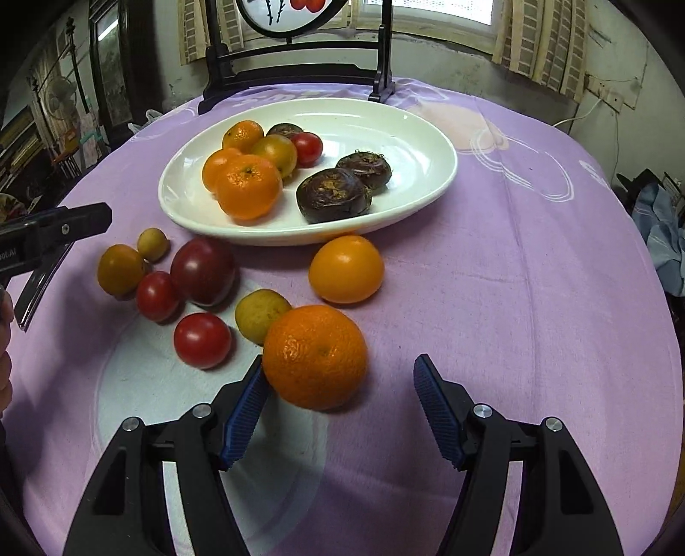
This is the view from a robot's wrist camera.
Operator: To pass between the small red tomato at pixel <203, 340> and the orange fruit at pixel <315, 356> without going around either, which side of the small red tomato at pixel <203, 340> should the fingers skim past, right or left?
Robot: Right.
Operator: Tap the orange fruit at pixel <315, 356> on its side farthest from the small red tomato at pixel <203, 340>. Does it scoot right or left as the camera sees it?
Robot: Left.
